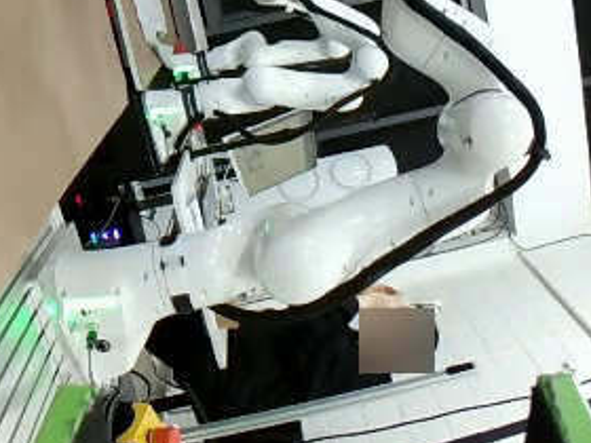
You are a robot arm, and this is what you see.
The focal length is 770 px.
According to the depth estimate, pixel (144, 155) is 6.6 feet from the camera.
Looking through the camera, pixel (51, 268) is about 3.4 feet away.
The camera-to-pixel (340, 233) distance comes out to 3.4 feet.
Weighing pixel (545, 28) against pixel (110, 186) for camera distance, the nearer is pixel (110, 186).
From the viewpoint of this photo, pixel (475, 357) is 14.6 feet away.
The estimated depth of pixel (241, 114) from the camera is 7.9 feet.
